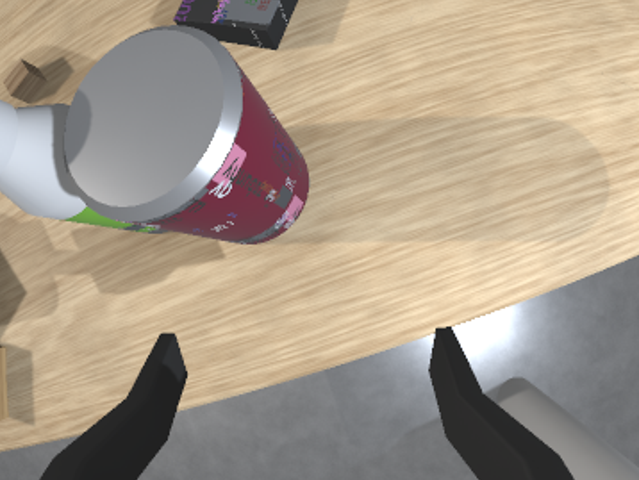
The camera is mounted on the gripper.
[INFO] fingertip distance (the can seen at (182, 141)) (cm): 7.3
[INFO] lateral correction for the box seen at (243, 2) (cm; positive means right): -3.9
[INFO] side shift to align with the surface at (288, 36) (cm; count right as positive): -1.5
[INFO] range to the bottle seen at (20, 157) from gripper tips (cm): 11.9
[INFO] left or right from the jaws to the block seen at (24, 81): left
